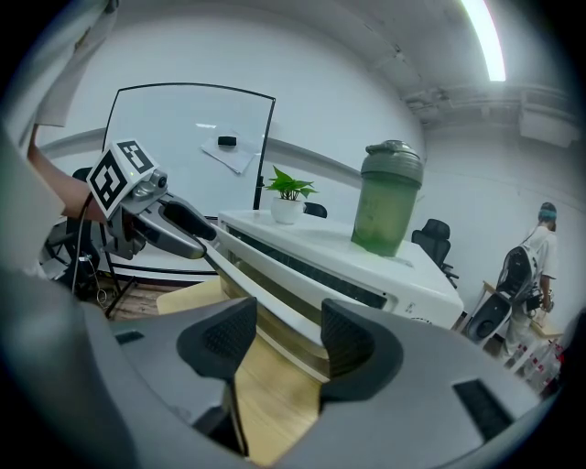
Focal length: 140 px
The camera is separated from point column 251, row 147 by 0.81 metres.
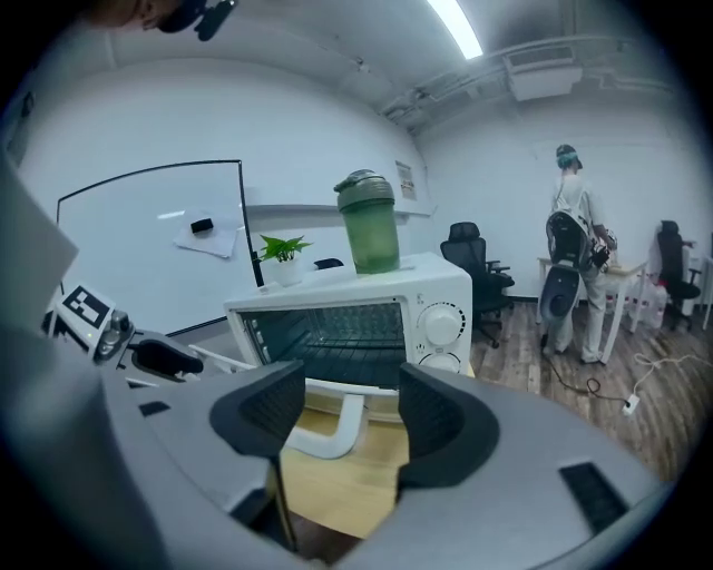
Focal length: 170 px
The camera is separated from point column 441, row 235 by 2.79 metres.
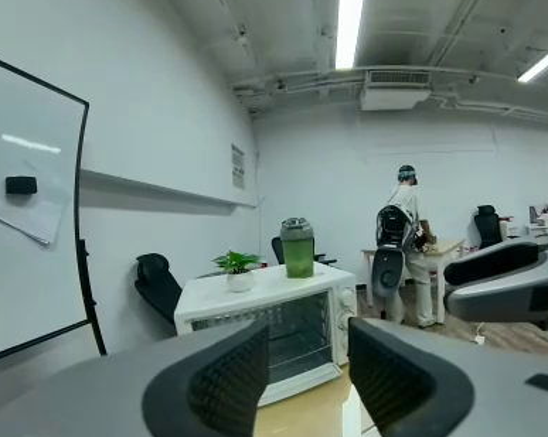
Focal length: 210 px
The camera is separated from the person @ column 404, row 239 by 1.73 metres.
